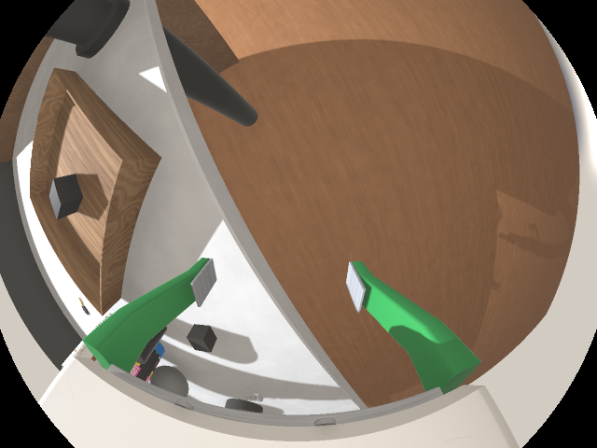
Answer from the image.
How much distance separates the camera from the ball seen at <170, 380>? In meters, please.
0.172 m
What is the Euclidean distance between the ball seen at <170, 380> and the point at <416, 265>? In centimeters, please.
115.4 cm
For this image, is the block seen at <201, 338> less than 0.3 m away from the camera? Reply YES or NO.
YES
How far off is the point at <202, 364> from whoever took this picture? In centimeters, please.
19.5 cm
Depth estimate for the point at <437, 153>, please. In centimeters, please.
76.6 cm
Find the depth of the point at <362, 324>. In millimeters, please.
1094 mm
